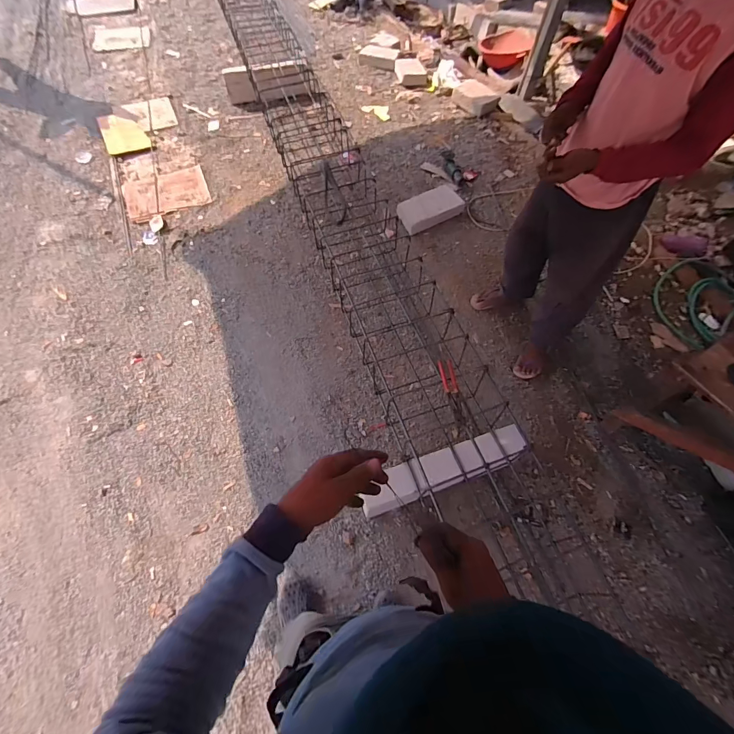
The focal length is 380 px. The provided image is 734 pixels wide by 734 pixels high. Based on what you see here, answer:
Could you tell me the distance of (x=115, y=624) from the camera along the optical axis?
1.19m

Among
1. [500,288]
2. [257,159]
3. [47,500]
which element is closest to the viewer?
[47,500]

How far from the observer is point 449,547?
43.9 cm

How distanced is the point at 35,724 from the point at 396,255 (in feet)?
6.64

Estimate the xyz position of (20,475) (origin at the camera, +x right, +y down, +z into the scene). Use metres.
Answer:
(-1.254, 0.390, 1.382)

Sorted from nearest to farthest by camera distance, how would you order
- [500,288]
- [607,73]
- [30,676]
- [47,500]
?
1. [607,73]
2. [30,676]
3. [47,500]
4. [500,288]

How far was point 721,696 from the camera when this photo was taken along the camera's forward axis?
3.774ft

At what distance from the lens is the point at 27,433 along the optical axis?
57.37 inches

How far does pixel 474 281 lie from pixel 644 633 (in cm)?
148.7

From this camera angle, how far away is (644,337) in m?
1.77

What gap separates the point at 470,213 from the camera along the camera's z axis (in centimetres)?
208.0

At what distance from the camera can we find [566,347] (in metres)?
1.65

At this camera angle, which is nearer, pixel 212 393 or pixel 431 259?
pixel 212 393

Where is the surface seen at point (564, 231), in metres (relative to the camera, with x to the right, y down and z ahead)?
(0.617, -0.424, 1.177)

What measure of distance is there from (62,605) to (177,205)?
1851mm

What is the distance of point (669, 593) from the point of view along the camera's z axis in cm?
126.7

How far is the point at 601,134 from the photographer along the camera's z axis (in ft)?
3.05

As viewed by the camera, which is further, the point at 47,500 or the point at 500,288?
the point at 500,288

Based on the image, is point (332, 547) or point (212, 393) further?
point (212, 393)

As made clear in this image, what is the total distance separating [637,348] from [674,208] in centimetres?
109.8

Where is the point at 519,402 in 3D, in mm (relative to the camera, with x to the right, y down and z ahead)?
(642, 146, 1594)

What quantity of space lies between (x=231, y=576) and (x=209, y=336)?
147.3cm

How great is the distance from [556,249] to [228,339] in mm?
1336
